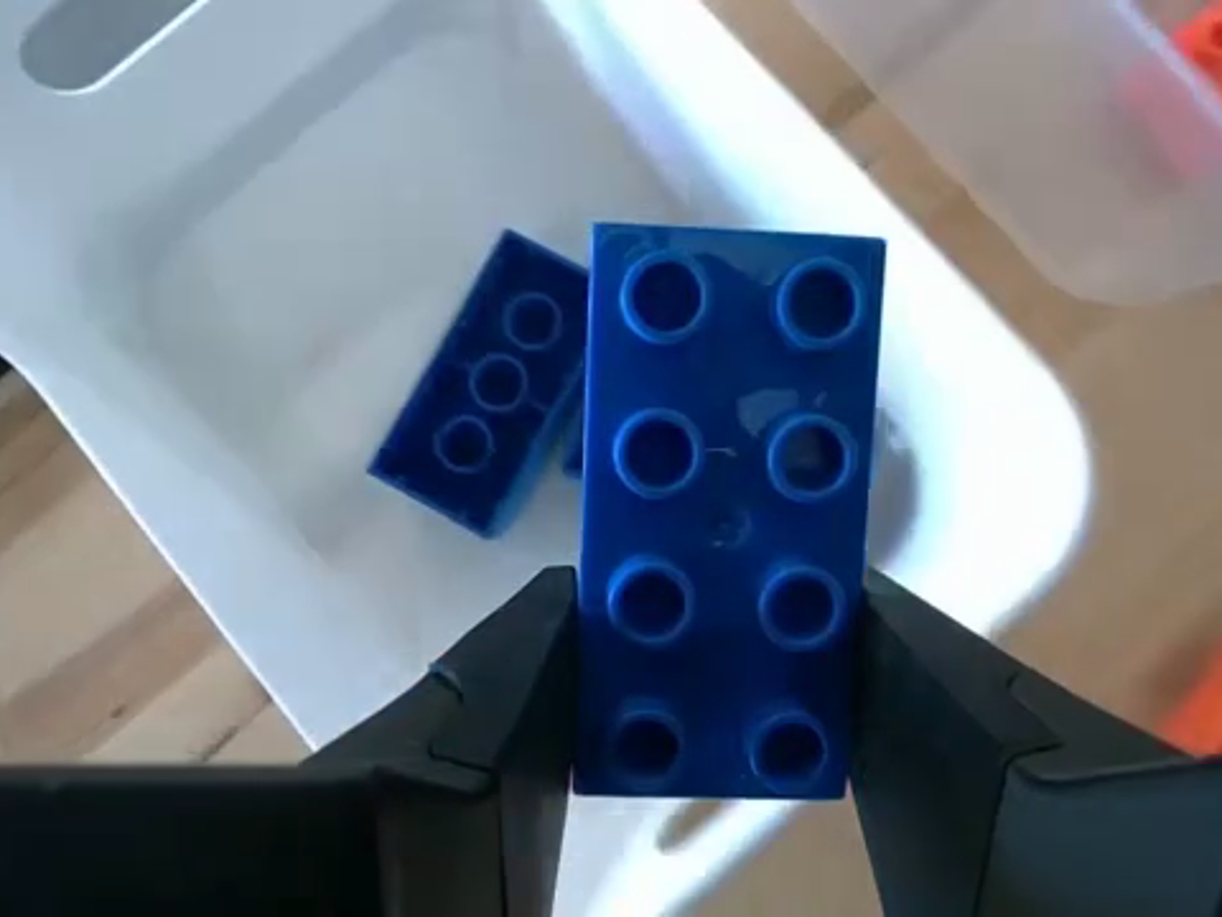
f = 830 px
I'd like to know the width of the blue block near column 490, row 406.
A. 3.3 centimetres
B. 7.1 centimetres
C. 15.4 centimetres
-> A.
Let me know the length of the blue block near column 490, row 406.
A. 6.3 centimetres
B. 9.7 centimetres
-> A.
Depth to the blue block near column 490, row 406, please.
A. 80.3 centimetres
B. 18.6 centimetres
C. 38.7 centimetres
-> B.
